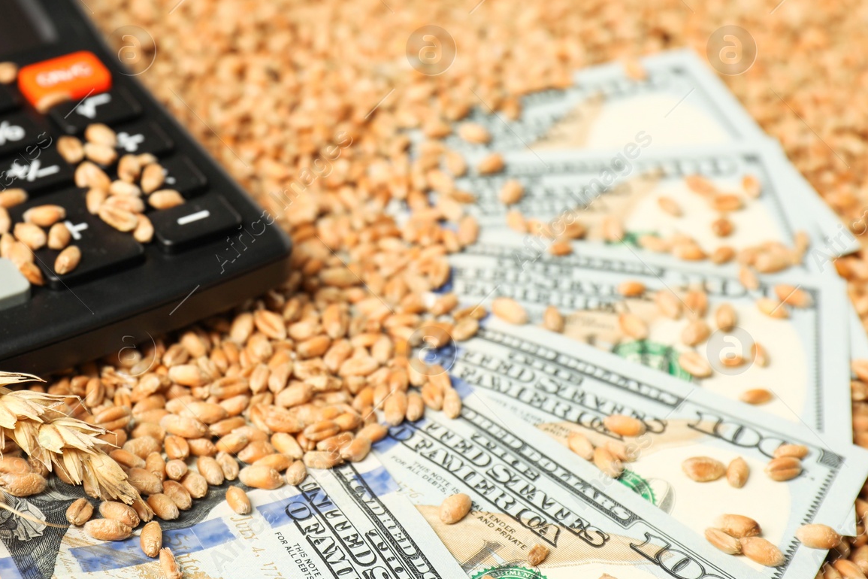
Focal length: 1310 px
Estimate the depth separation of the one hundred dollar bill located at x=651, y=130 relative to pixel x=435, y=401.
0.047 metres
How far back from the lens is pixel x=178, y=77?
0.241 metres
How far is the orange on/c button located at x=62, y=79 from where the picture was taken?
0.208 metres
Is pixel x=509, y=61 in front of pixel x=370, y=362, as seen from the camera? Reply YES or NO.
NO
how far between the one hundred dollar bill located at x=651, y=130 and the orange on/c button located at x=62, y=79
0.103 metres
